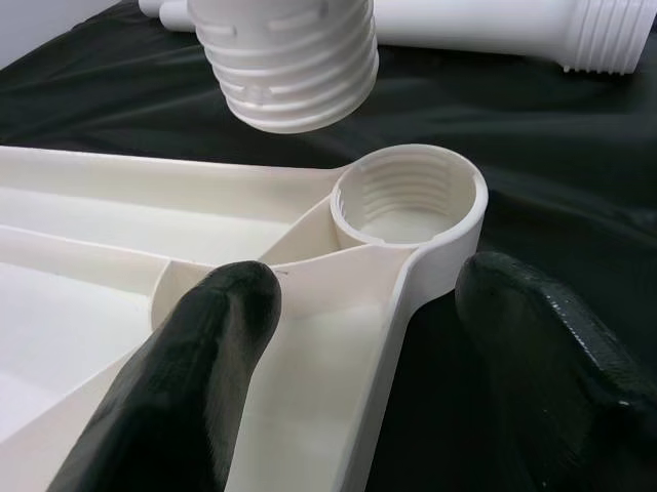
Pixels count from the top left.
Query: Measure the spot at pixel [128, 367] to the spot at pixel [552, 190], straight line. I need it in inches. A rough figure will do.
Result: Around 7 in.
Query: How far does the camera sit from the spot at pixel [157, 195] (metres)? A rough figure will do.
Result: Around 0.24 m.
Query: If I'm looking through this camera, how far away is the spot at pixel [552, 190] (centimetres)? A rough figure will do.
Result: Around 18 cm.
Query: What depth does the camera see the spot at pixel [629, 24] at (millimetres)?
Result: Around 199 mm.
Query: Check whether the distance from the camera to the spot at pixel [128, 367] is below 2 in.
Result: No.
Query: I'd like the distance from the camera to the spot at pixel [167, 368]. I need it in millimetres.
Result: Around 58 mm.
